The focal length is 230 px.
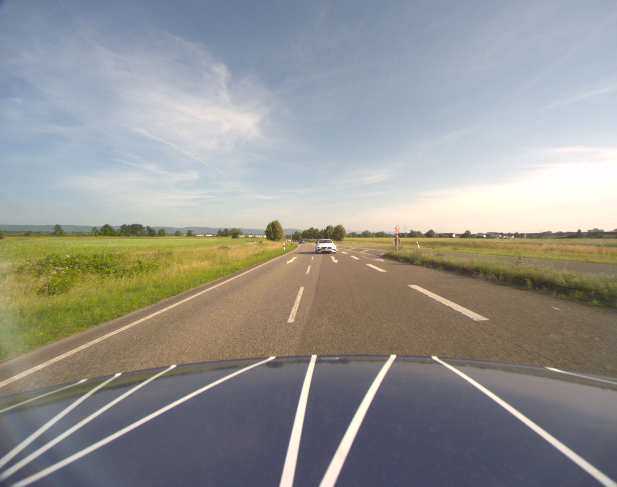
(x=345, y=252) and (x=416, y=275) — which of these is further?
(x=345, y=252)

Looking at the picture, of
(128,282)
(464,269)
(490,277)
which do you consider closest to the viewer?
(490,277)

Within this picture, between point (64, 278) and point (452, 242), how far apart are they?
47838mm

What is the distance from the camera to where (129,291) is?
321 inches

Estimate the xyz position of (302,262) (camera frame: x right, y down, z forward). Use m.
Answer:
(-0.38, 1.27, 16.23)

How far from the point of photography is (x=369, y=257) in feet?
60.3

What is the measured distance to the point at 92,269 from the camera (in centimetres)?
1059

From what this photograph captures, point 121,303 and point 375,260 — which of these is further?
point 375,260

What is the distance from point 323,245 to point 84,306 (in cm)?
1960

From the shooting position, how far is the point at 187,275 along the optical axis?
1132 centimetres

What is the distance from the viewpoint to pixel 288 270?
12.3 m

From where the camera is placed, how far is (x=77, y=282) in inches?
325

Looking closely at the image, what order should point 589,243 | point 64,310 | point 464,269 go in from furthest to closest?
point 589,243 > point 464,269 > point 64,310

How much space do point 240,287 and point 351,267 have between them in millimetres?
6596

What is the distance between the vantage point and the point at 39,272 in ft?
30.2

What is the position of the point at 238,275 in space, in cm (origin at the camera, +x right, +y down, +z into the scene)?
(-332, 150, 1127)

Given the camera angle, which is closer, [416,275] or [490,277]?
[490,277]

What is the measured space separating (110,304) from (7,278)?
4.98 m

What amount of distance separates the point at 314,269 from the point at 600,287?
9.56 m

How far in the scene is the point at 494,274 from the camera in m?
7.71

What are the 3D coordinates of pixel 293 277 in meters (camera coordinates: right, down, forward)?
(-0.59, 1.45, 9.95)

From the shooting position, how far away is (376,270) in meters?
11.4

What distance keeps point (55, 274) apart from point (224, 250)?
15661 mm
